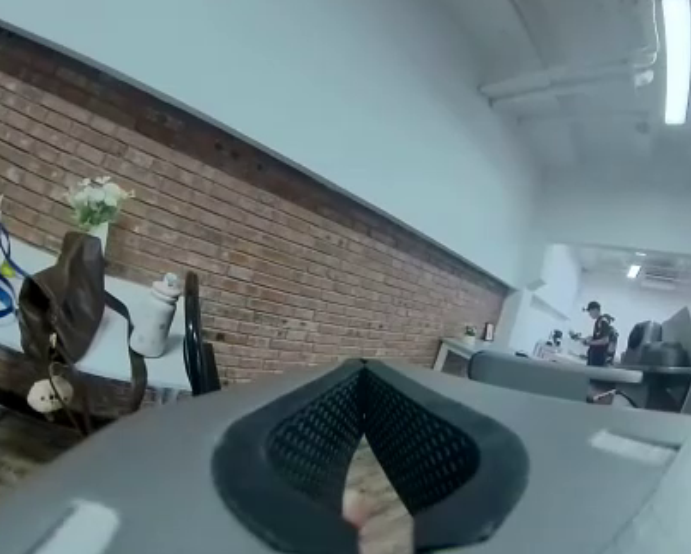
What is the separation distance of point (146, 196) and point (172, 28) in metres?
0.619

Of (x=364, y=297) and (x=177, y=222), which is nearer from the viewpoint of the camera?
(x=177, y=222)

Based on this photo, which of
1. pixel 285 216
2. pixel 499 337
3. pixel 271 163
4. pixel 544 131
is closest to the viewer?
pixel 271 163

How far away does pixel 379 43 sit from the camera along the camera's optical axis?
39.39 inches

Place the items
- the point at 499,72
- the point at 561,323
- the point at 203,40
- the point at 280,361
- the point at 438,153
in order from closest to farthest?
1. the point at 203,40
2. the point at 280,361
3. the point at 438,153
4. the point at 499,72
5. the point at 561,323

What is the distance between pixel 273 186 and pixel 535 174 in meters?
3.128

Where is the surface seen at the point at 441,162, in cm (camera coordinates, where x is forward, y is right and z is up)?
(145.4, 60.8, 71.9)

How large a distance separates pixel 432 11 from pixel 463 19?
344 mm

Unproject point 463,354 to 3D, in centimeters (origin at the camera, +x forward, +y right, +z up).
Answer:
(191.9, 91.8, -63.3)

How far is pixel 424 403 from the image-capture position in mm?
78

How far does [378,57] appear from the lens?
102.0cm

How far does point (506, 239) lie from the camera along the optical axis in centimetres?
224.7

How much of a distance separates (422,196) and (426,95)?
631 mm

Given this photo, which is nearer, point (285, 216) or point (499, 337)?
point (285, 216)

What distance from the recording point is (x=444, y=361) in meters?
2.110

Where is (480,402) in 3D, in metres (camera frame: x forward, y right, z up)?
(0.072, 0.041, -0.040)

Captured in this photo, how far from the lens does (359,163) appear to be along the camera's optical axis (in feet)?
3.695

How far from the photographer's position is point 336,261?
135.4cm

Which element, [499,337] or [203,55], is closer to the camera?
[203,55]

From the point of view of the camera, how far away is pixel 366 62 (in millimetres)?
996

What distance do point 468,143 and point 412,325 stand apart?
1402 mm

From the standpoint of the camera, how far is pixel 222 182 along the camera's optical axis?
949mm

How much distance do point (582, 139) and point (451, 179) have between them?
2.074 meters
